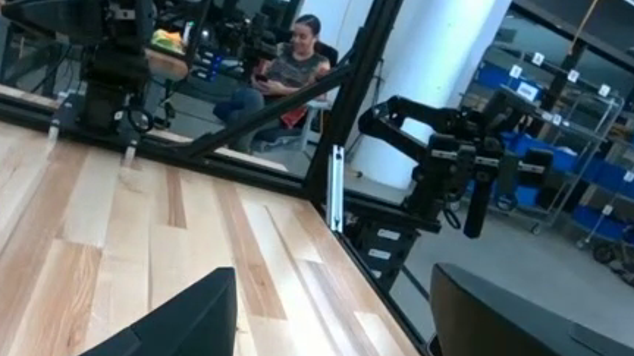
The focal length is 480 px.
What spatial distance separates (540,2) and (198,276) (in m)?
5.278

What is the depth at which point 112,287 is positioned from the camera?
1.273ft

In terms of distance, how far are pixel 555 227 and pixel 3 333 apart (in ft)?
18.961

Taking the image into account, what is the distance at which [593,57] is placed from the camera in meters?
4.995

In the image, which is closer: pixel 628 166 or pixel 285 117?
pixel 285 117

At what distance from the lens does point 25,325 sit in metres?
0.309

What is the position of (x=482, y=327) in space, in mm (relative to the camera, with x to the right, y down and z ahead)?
(28, 26, 82)

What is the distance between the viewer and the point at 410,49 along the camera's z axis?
15.412 feet

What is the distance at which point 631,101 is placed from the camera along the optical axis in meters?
5.099

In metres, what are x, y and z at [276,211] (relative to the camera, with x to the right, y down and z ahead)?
(-0.063, 0.052, 0.722)

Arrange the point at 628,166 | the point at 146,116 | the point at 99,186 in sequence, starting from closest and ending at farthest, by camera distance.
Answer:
the point at 99,186, the point at 146,116, the point at 628,166

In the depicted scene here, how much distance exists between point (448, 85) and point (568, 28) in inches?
54.69

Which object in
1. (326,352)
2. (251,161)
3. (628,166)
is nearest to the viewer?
(326,352)

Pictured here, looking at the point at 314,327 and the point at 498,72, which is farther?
the point at 498,72

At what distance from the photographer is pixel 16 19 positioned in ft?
1.525

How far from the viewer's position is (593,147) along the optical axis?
5.088 m

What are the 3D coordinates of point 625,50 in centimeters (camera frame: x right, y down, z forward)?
(305.8, -126.1, 496.3)

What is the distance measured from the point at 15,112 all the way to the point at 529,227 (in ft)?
17.935

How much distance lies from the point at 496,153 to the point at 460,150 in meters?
0.058

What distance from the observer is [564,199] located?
5.182m

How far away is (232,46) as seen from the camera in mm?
2802

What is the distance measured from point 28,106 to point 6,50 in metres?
1.350

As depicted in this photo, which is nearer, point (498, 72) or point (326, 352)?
point (326, 352)
